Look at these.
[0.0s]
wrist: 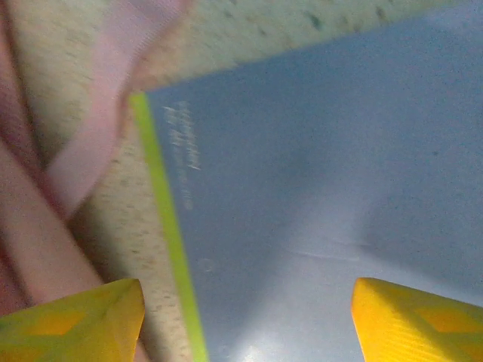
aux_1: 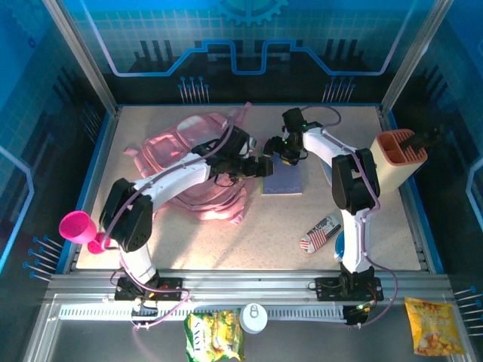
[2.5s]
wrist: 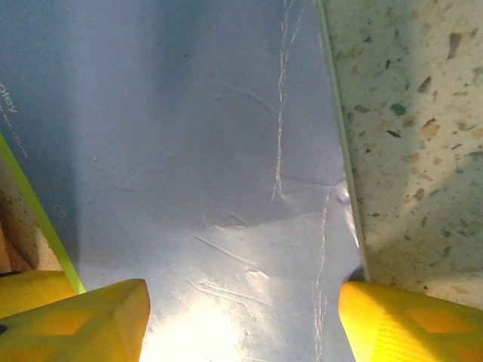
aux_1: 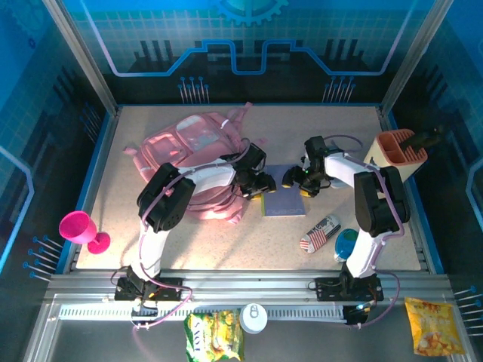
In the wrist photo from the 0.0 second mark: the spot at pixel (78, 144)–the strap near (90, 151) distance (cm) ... 1.0
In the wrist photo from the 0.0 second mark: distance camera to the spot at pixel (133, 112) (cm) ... 14.0
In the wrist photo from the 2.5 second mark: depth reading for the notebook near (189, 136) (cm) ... 9.5
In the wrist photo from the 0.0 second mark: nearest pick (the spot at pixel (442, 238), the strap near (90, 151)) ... spot at pixel (442, 238)
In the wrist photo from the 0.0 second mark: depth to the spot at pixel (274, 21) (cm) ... 10.3
